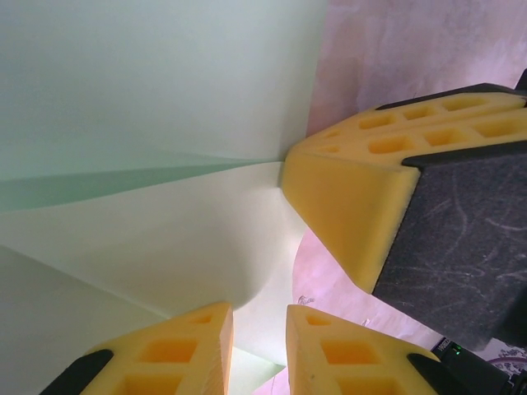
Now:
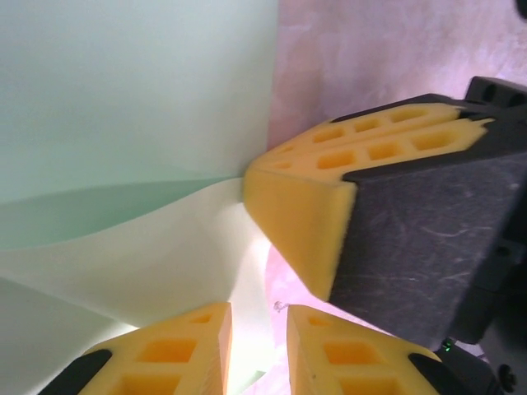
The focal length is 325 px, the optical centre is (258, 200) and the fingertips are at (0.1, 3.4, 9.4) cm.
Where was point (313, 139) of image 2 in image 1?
[359, 125]
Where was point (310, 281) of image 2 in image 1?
[352, 272]
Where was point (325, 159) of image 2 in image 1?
[377, 144]
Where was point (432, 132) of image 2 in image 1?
[497, 119]
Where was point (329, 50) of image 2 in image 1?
[374, 35]
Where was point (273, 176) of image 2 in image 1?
[321, 159]
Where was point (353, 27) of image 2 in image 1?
[399, 11]
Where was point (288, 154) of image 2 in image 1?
[334, 139]
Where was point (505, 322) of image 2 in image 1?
out of view
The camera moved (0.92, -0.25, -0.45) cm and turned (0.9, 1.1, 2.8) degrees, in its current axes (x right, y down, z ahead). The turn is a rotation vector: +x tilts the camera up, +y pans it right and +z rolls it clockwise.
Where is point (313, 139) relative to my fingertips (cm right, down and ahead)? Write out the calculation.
Same point in image 1: (359, 125)
Lens distortion: small
Corrected for the turn = (359, 125) rotated by (-0.9, -1.1, -2.8) degrees = (348, 126)
Parallax in x = 348 − 313 = 35 px
Pixels from centre = 348 − 258 = 90 px
Depth = (focal length × move right − pixels from centre × move ahead) / parallax = (325 × 0.92 − 90 × (-0.45)) / 35 = (299 − (-40.5)) / 35 = 339.5 / 35 = 9.7 cm
Right of the camera = (x − centre x) × depth / focal length = (313 − 258) × 9.7 / 325 = 1.6 cm
Down from the camera = (y − centre y) × depth / focal length = (139 − 200) × 9.7 / 325 = -1.8 cm
From the fingertips = (right, down, depth) − fingertips = (1.6, -1.8, 9.7) − (0.1, 3.4, 9.4) = (1.5, -5.2, 0.3) cm
Would the fingertips close on that exact spot? no
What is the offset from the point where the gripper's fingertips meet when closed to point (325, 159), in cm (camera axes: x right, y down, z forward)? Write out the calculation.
Same point in image 1: (377, 144)
Lens distortion: small
Corrected for the turn = (377, 144) rotated by (-0.9, -1.1, -2.8) degrees = (367, 144)
Parallax in x = 367 − 325 = 42 px
Pixels from centre = 367 − 258 = 109 px
Depth = (focal length × move right − pixels from centre × move ahead) / parallax = (325 × 0.92 − 109 × (-0.45)) / 42 = (299 − (-49.05)) / 42 = 348.05 / 42 = 8.3 cm
Right of the camera = (x − centre x) × depth / focal length = (325 − 258) × 8.3 / 325 = 1.7 cm
Down from the camera = (y − centre y) × depth / focal length = (159 − 200) × 8.3 / 325 = -1.0 cm
From the fingertips = (right, down, depth) − fingertips = (1.7, -1.0, 8.3) − (0.1, 3.4, 9.4) = (1.6, -4.4, -1.1) cm
Would the fingertips close on that exact spot? no
